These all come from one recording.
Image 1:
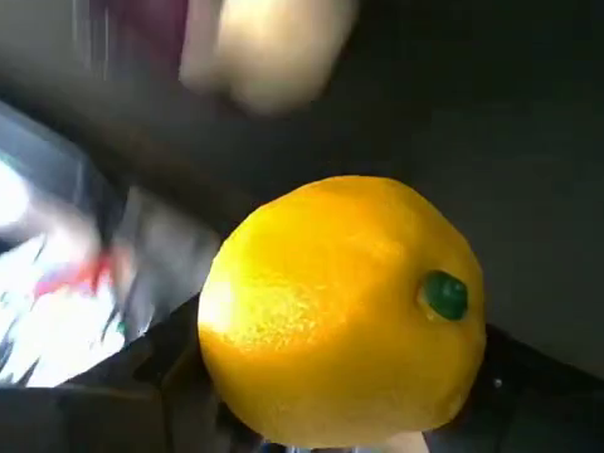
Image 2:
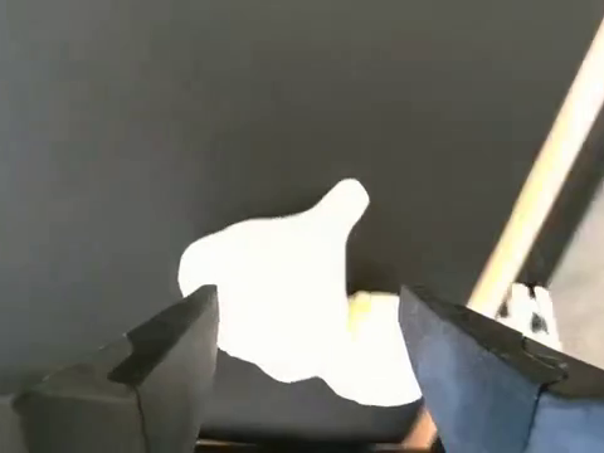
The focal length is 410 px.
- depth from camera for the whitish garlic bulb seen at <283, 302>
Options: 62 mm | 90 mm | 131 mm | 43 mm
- 131 mm
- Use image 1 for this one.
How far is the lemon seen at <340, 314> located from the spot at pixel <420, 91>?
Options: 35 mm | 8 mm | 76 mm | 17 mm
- 76 mm
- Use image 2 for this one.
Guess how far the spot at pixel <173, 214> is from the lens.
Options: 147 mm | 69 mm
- 147 mm
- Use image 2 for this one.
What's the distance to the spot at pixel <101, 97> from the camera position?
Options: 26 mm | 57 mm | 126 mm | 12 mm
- 126 mm
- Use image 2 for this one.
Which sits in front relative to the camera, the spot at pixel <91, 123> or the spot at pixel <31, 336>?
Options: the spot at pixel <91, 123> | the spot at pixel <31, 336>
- the spot at pixel <91, 123>
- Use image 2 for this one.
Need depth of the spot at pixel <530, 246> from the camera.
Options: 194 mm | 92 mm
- 194 mm
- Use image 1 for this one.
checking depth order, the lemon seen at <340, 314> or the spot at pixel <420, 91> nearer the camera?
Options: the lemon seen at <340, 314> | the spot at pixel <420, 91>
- the lemon seen at <340, 314>
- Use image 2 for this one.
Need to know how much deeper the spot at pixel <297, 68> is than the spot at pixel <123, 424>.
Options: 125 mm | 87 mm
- 87 mm
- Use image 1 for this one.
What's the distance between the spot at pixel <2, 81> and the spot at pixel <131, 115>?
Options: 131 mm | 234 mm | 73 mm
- 73 mm
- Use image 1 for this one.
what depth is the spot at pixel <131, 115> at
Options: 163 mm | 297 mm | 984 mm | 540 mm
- 163 mm
